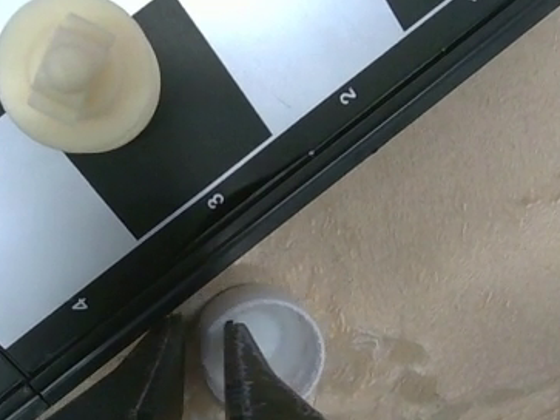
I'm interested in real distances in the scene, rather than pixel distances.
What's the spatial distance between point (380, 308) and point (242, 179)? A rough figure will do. 6 cm
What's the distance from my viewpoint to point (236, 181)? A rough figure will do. 13 cm
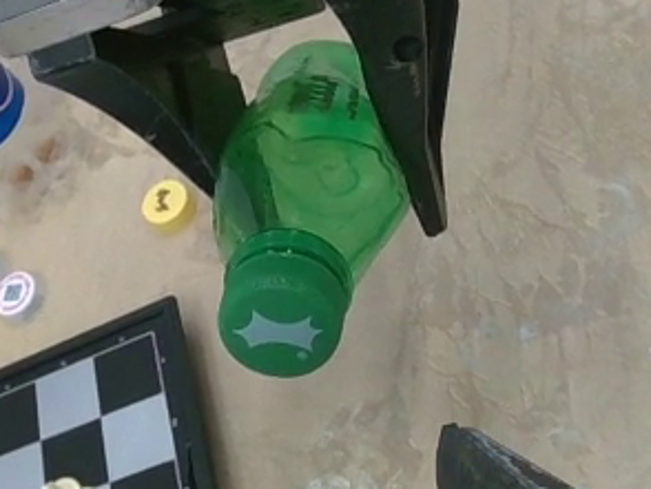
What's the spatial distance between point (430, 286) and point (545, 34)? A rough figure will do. 15 cm
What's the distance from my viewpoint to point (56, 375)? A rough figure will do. 44 cm
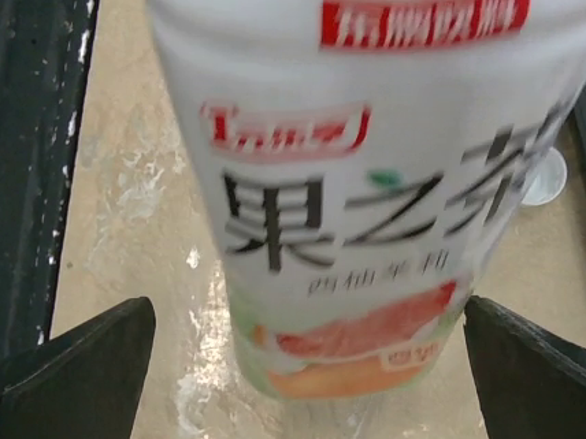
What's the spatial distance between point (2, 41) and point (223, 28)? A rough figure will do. 29 cm
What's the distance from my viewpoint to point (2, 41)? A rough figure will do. 30 cm
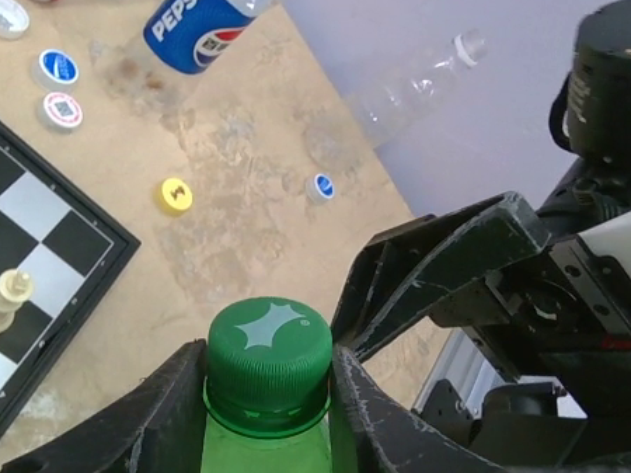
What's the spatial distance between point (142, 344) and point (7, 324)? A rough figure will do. 10 cm
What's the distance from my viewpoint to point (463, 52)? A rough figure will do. 53 cm
